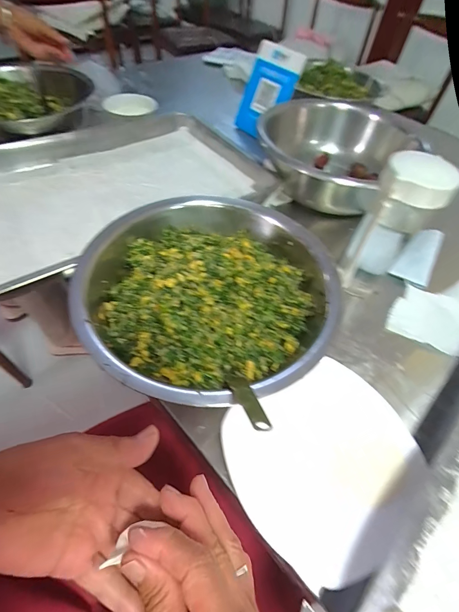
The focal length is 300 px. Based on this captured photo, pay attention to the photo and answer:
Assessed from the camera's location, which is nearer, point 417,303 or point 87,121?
point 417,303

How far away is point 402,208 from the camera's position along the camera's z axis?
1.127ft

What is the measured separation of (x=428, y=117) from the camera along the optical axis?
134.4 centimetres

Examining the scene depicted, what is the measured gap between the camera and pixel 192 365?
27.8 centimetres

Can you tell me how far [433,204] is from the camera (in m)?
0.31

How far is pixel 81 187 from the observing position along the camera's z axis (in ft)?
1.77

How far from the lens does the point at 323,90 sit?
2.369ft

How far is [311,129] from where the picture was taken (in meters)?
0.59

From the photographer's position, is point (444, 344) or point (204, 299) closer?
point (204, 299)

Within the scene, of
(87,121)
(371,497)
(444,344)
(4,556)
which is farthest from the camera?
(87,121)

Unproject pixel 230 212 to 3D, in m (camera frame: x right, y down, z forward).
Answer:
(0.001, -0.130, 0.421)

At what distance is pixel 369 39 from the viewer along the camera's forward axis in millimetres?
1665

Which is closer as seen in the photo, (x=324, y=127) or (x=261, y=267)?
(x=261, y=267)

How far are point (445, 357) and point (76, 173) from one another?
658mm

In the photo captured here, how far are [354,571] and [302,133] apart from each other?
2.171 feet

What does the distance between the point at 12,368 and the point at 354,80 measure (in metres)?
1.14

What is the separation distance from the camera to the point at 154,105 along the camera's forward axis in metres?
0.68

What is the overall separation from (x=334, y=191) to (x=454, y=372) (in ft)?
1.08

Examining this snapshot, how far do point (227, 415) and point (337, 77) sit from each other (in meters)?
0.82

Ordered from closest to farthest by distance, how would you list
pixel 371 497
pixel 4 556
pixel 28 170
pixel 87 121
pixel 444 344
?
pixel 4 556 < pixel 371 497 < pixel 444 344 < pixel 28 170 < pixel 87 121

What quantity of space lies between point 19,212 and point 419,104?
160.0 cm

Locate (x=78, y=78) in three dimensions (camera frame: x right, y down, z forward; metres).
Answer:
(-0.333, -0.499, 0.664)

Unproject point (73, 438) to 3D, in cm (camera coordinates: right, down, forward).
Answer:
(-10.7, 9.1, 20.7)
